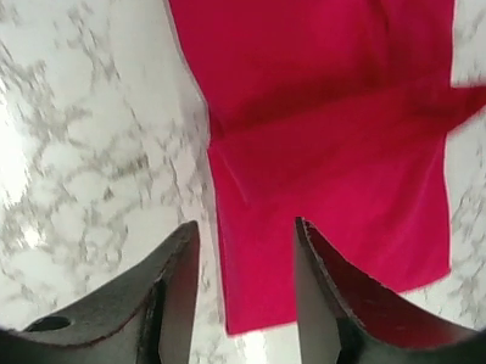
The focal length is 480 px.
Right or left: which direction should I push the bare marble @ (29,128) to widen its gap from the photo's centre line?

left

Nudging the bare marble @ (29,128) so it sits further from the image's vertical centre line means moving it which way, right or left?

left

